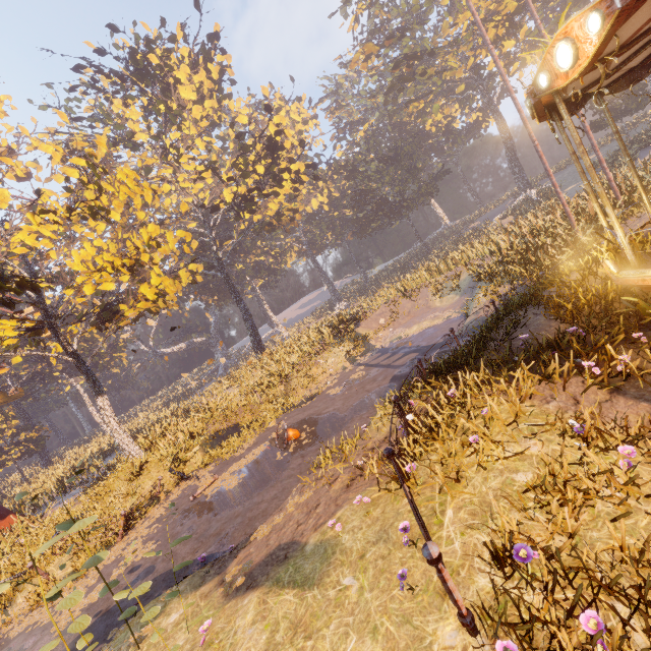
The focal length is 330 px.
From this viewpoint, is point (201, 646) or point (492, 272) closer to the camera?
point (201, 646)

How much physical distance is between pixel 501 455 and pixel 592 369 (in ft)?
6.76

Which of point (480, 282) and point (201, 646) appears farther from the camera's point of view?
point (480, 282)

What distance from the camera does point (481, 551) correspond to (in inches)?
141

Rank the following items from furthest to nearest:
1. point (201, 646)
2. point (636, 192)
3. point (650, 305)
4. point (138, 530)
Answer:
point (636, 192), point (138, 530), point (650, 305), point (201, 646)

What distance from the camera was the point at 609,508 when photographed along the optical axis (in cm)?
337

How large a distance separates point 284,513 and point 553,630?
578 cm

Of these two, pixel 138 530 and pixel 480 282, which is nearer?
pixel 138 530

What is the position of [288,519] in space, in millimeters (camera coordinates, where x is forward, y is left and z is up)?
(6918, 789, -4118)

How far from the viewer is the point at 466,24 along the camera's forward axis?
3659cm

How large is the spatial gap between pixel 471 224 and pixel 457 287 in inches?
1454

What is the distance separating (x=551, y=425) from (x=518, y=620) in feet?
7.49

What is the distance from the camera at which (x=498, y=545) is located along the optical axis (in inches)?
140

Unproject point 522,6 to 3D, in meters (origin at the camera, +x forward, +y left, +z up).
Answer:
(29.05, -17.56, 28.46)

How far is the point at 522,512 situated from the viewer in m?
3.72

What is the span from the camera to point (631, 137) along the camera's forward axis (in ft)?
104

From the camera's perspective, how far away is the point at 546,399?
493 cm

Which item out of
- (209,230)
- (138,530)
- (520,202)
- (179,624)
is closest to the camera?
(179,624)

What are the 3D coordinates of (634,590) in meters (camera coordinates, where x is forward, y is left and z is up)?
(2.59, -2.46, -2.11)

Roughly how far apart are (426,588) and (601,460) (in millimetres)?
2361

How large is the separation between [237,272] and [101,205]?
126ft

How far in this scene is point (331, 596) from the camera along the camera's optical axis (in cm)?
407

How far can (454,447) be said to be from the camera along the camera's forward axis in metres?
4.96
